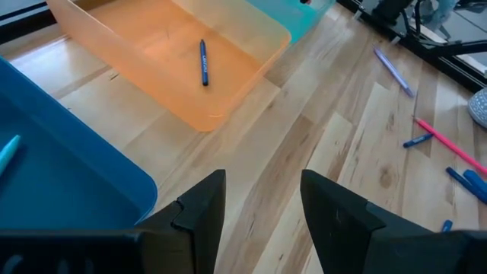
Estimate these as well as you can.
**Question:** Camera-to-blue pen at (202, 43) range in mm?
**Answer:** Looks like 369 millimeters.

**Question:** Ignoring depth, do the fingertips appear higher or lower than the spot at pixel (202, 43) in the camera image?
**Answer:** In the camera image, the fingertips appear lower than the spot at pixel (202, 43).

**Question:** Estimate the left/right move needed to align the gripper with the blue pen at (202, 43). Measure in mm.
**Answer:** Looks like 76 millimeters left.

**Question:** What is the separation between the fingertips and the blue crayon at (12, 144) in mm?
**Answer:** It measures 246 millimeters.

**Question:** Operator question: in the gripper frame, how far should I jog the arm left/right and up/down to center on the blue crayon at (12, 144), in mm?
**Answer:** Shift 220 millimeters left and 24 millimeters down.

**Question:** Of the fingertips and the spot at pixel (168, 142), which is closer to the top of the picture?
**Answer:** The spot at pixel (168, 142) is closer to the top edge than the fingertips.

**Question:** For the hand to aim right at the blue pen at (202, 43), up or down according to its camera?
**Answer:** Shift up.

